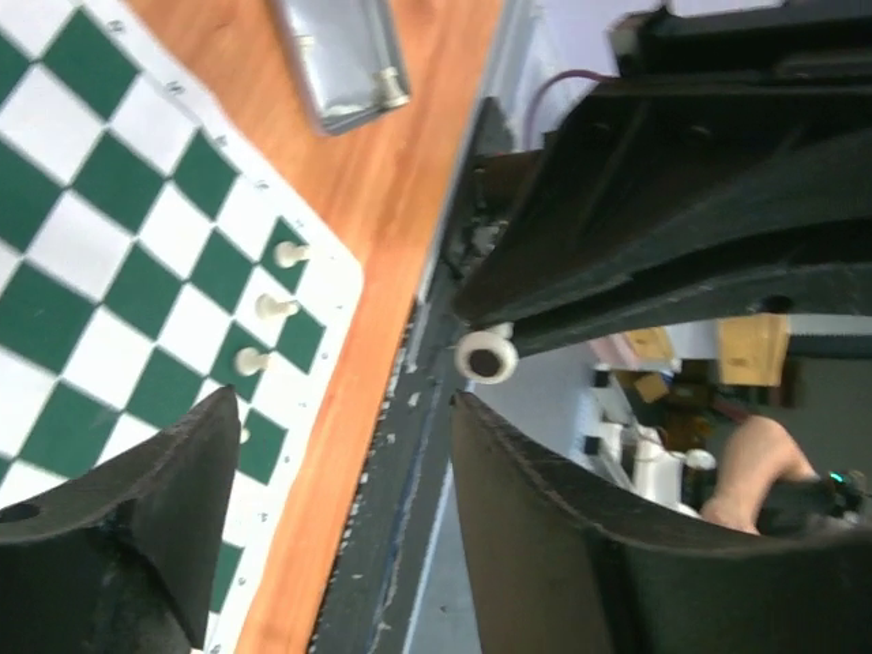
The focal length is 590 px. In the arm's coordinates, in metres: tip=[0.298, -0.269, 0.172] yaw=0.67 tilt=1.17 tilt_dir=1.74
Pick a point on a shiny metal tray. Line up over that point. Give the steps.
Shiny metal tray: at (341, 41)
Spot straight below the gripper: (60, 381)
Gap right in the image ≈ 0.180 m
Gap up in the image ≈ 0.232 m
Image right, in the arm's axes = (cos(yaw), sin(yaw)) = (cos(0.67), sin(0.67)) = (0.784, 0.621)
Image up, in the arm's axes = (-sin(yaw), cos(yaw)) = (-0.621, 0.784)
Move = gap right × image right + gap up × image up = 0.180 × (0.784, 0.621) + 0.232 × (-0.621, 0.784) = (-0.003, 0.294) m
Goal = tip + move = (0.298, -0.269) + (-0.003, 0.294) = (0.295, 0.025) m
Length of the move = √((-0.003)² + 0.294²) = 0.294 m
Already lined up (within 0.02 m)? 0.294 ≥ 0.02, so no
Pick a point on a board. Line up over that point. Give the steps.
Board: at (32, 217)
Spot straight below the gripper: (60, 381)
Gap right in the image ≈ -0.017 m
Gap up in the image ≈ 0.069 m
Image right, in the arm's axes = (cos(yaw), sin(yaw)) = (cos(0.67), sin(0.67)) = (0.784, 0.621)
Image up, in the arm's axes = (-sin(yaw), cos(yaw)) = (-0.621, 0.784)
Move = gap right × image right + gap up × image up = -0.017 × (0.784, 0.621) + 0.069 × (-0.621, 0.784) = (-0.056, 0.044) m
Goal = tip + move = (0.298, -0.269) + (-0.056, 0.044) = (0.242, -0.225) m
Length of the move = √((-0.056)² + 0.044²) = 0.071 m
Already lined up (within 0.02 m)? 0.071 ≥ 0.02, so no
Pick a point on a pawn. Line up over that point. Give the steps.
Pawn: at (273, 309)
Spot straight below the gripper: (60, 381)
Gap right in the image ≈ 0.126 m
Gap up in the image ≈ 0.042 m
Image right, in the arm's axes = (cos(yaw), sin(yaw)) = (cos(0.67), sin(0.67)) = (0.784, 0.621)
Image up, in the arm's axes = (-sin(yaw), cos(yaw)) = (-0.621, 0.784)
Move = gap right × image right + gap up × image up = 0.126 × (0.784, 0.621) + 0.042 × (-0.621, 0.784) = (0.073, 0.111) m
Goal = tip + move = (0.298, -0.269) + (0.073, 0.111) = (0.371, -0.158) m
Length of the move = √(0.073² + 0.111²) = 0.133 m
Already lined up (within 0.02 m)? 0.133 ≥ 0.02, so no
